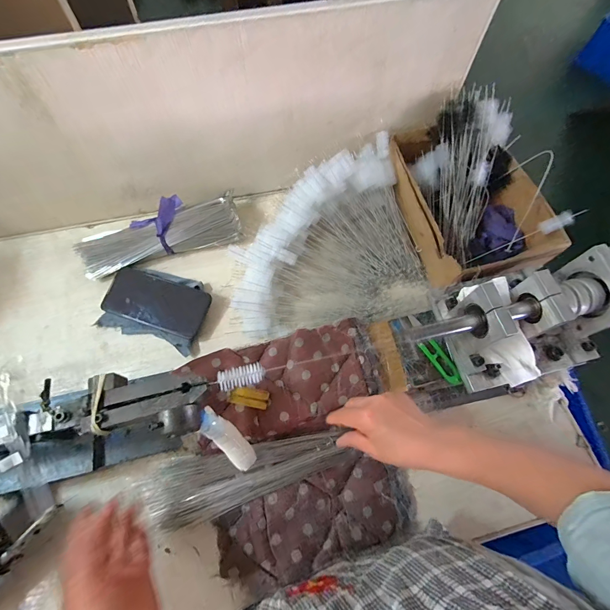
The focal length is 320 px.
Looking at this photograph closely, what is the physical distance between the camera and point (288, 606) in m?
0.268

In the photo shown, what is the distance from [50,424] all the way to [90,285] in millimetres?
296

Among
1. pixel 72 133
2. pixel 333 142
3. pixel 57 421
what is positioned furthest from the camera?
pixel 333 142

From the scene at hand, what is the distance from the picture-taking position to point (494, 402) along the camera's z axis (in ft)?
1.546

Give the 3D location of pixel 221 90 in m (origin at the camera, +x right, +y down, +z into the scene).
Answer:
(-0.113, -0.289, 0.432)

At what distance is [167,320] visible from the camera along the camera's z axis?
49.6cm

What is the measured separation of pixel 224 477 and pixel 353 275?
0.353 metres

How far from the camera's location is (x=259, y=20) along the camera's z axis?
1.249 ft

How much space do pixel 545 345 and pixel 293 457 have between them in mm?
366

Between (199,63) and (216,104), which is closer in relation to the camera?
(199,63)

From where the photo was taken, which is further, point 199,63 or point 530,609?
point 199,63

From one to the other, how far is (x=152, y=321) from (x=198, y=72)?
350mm

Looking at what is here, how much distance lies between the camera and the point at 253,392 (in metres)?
0.405

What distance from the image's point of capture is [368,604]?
240 millimetres

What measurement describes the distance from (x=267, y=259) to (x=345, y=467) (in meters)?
0.319

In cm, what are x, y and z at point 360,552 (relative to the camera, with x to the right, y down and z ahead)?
(6.7, 29.9, 38.6)

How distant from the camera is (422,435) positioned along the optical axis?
338mm

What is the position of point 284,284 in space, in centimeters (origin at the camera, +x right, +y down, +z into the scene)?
(-3.2, -3.3, 51.2)

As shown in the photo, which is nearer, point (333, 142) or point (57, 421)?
point (57, 421)

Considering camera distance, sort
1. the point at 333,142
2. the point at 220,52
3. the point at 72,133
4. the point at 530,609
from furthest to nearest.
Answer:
1. the point at 333,142
2. the point at 72,133
3. the point at 220,52
4. the point at 530,609

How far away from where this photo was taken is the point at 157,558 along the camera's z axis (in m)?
0.391

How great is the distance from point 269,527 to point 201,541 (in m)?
0.086

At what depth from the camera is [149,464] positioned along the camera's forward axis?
1.419 feet
